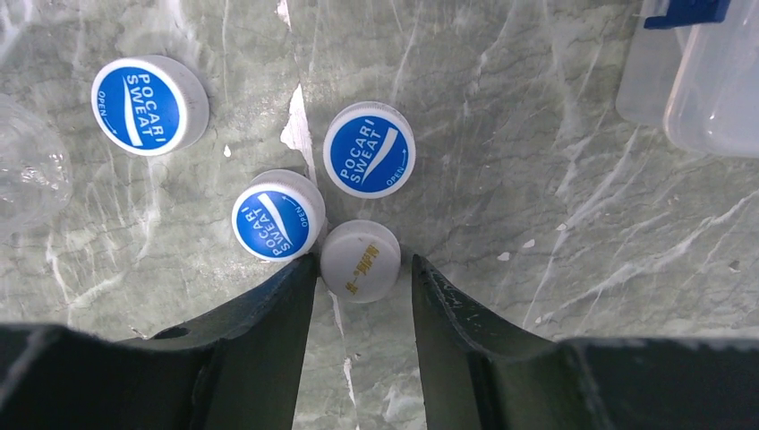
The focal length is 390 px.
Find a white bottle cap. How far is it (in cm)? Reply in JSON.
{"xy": [149, 93], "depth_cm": 11.5}
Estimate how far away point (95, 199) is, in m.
0.142
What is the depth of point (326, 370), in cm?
17.3
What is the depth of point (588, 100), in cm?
13.0
